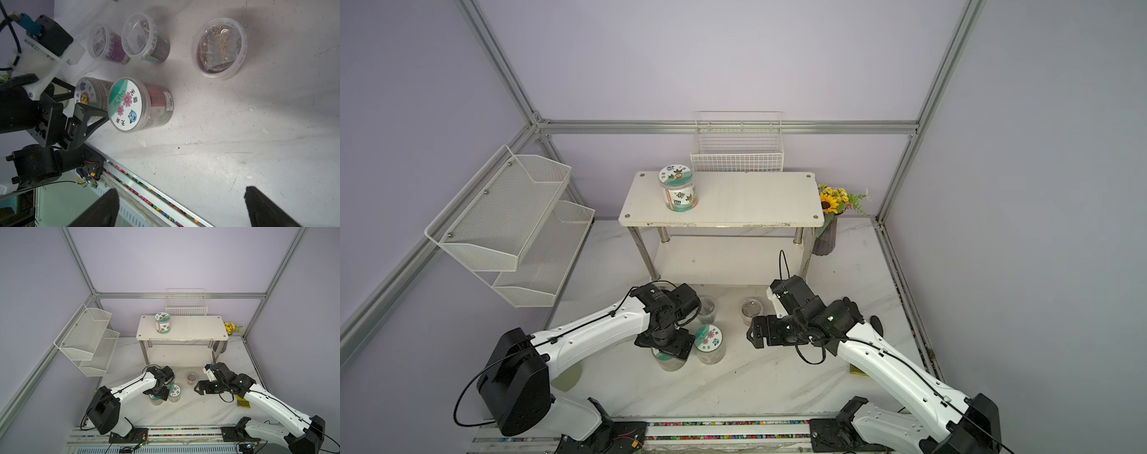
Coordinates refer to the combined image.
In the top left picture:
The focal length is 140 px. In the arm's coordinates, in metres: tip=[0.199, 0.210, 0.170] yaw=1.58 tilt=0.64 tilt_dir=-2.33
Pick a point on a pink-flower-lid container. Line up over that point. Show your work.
Pink-flower-lid container: at (126, 104)
Going straight down, the gripper lands at: (224, 146)
Offset right in the image: about -0.132 m
Offset up in the image: about 0.065 m
Image right, in the arm's axes = (cos(yaw), sin(yaw)) = (cos(1.58), sin(1.58)) = (-0.009, 1.000)
Image up, in the arm's axes = (-sin(yaw), cos(yaw)) = (-1.000, -0.009)
Move = offset right * image right + offset up * image up = -0.132 * (-0.009, 1.000) + 0.065 * (-1.000, -0.009) = (-0.064, -0.133) m
New position = tip + move = (0.199, 0.210) + (-0.064, -0.133) = (0.135, 0.077) m
Length of the move = sqrt((-0.064)^2 + (-0.133)^2) = 0.148 m
Lined up before moving (within 0.02 m)? 0.148 >= 0.02, so no
